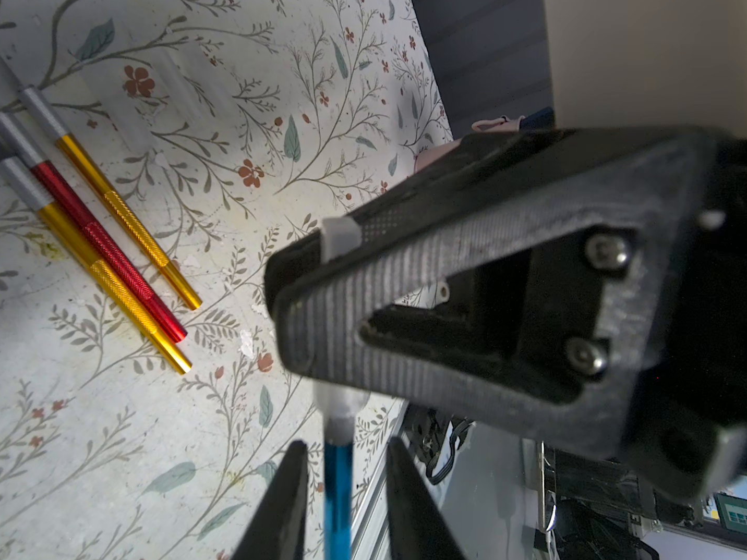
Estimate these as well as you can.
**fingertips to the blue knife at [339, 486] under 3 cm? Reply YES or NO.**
YES

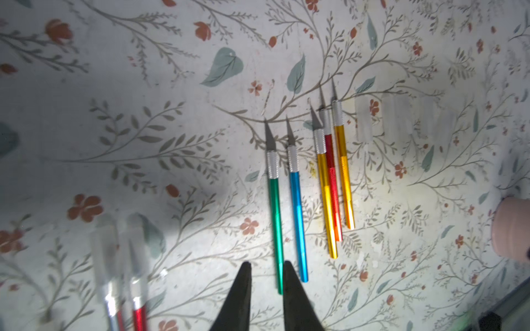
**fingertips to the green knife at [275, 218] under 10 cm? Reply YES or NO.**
YES

